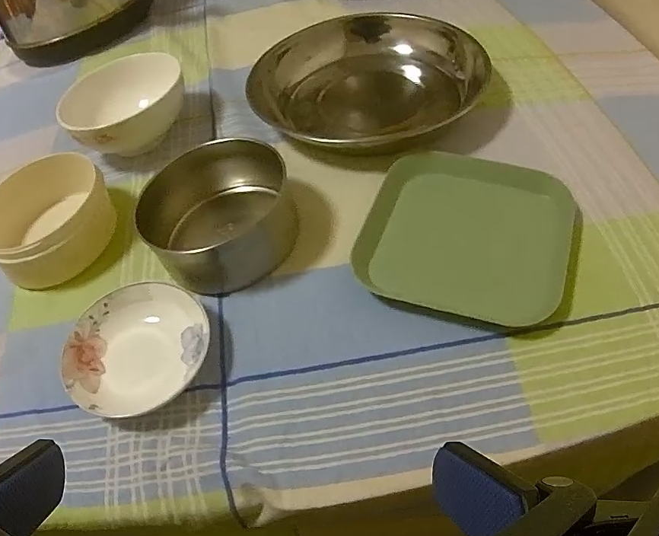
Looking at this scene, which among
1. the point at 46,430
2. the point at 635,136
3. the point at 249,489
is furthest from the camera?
the point at 635,136

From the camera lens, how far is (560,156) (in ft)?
1.372

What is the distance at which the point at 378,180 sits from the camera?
1.404 feet

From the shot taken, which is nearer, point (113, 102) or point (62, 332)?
point (62, 332)

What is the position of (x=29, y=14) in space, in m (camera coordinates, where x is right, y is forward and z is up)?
(-0.372, 0.609, 0.336)

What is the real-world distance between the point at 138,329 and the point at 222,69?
32.6 centimetres

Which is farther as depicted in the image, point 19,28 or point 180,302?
point 19,28

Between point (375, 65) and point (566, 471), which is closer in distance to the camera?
point (566, 471)

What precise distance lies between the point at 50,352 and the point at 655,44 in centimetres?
63.9

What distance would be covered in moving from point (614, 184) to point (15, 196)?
1.609 feet

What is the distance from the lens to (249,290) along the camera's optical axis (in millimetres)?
379

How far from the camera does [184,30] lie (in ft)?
2.167

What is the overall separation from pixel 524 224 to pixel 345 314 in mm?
140

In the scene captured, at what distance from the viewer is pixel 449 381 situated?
315mm

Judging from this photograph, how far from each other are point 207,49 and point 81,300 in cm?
35.4

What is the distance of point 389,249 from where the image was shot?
0.379m

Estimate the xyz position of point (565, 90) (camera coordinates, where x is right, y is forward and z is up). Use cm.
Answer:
(21.8, 47.1, 16.2)

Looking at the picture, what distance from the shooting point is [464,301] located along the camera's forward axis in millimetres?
343

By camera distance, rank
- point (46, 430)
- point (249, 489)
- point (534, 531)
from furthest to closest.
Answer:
1. point (46, 430)
2. point (249, 489)
3. point (534, 531)

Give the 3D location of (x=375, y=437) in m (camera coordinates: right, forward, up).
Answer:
(0.026, 0.301, -0.091)

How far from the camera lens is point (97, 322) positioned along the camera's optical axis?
1.189 ft

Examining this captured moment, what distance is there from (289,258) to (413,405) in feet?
0.453

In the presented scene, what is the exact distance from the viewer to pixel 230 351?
351 mm
